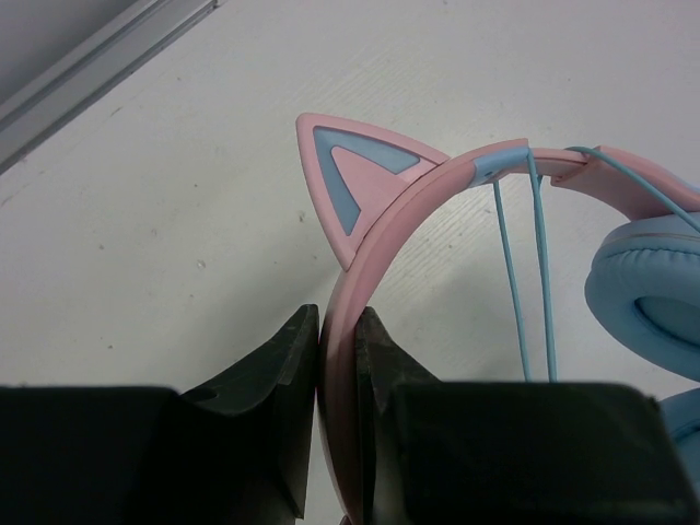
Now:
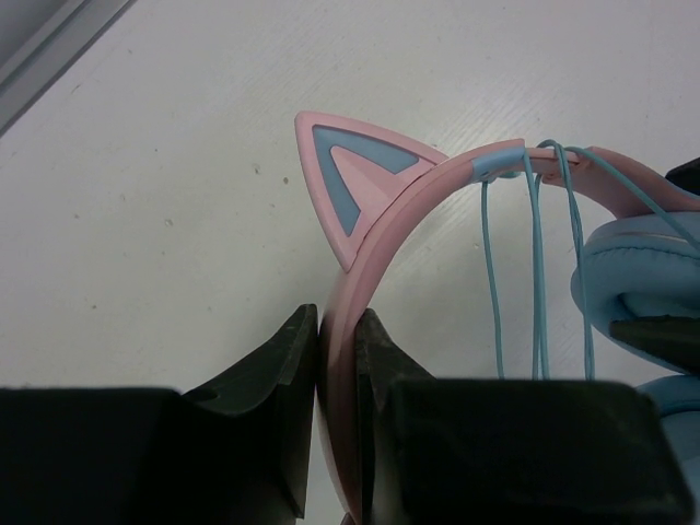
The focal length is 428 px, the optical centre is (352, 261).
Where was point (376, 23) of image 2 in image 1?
[440, 80]
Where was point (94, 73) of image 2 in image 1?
[138, 98]
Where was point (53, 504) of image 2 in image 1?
on the gripper
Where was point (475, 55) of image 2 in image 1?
[536, 124]
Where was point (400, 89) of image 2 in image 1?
[458, 150]
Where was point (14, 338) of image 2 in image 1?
[18, 372]
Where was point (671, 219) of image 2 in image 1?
moved
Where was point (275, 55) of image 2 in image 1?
[332, 100]
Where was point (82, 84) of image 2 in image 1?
[124, 108]
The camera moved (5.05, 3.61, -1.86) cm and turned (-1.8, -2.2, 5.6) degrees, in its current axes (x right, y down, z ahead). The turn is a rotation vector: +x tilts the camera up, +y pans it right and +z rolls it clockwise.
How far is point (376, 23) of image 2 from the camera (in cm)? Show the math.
In image 1: (440, 80)
Lens distortion: small
Without the rotation = (440, 80) rotated by (1.8, 2.2, -5.6) degrees = (439, 54)
Parallax in x = 439 - 376 = 63 px
Pixels from centre = 439 - 352 = 87 px
Depth = (focal length * move right - pixels from centre * move ahead) / parallax = (428 * 5.05 - 87 * (-1.86)) / 63 = (2161.4 - (-161.82)) / 63 = 2323.22 / 63 = 36.9 cm
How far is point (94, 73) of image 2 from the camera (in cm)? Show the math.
In image 1: (138, 98)
Lens distortion: small
Without the rotation = (138, 98) rotated by (1.8, 2.2, -5.6) degrees = (141, 107)
Parallax in x = 141 - 94 = 47 px
Pixels from centre = 141 - 352 = -211 px
Depth = (focal length * move right - pixels from centre * move ahead) / parallax = (428 * 5.05 - (-211) * (-1.86)) / 47 = (2161.4 - 392.46) / 47 = 1768.94 / 47 = 37.6 cm
